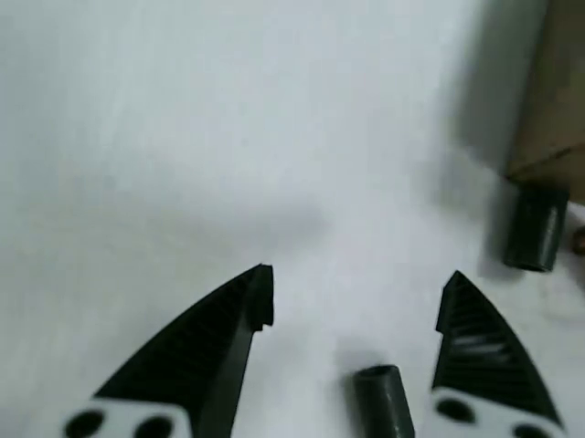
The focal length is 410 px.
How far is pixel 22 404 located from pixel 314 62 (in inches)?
6.72

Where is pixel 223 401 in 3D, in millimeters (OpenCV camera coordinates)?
(-13, 41, 90)

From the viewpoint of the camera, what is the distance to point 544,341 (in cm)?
17.0

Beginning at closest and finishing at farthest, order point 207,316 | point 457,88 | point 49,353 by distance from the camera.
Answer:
point 207,316 < point 49,353 < point 457,88

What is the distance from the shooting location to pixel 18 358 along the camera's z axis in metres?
0.149

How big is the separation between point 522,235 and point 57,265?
177mm

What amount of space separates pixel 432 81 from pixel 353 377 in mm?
125

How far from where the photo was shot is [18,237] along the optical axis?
0.154m

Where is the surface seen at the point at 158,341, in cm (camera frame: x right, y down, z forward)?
(-2.9, 2.9, 9.6)

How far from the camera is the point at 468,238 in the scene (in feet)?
0.560

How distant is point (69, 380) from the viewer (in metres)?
0.150

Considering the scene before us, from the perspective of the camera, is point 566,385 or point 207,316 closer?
point 207,316

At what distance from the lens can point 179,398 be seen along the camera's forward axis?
81 millimetres

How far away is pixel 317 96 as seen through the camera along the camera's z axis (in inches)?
6.75

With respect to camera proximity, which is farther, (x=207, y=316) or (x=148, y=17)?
(x=148, y=17)

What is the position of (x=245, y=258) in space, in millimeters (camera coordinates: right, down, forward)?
(-15, 17, 161)

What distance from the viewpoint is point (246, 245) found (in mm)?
161

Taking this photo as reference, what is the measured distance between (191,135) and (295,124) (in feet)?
0.138

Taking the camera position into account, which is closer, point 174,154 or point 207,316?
point 207,316

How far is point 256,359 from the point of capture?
15.7cm

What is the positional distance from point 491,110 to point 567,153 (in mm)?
43

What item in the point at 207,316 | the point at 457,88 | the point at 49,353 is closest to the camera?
the point at 207,316

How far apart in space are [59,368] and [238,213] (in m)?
0.085
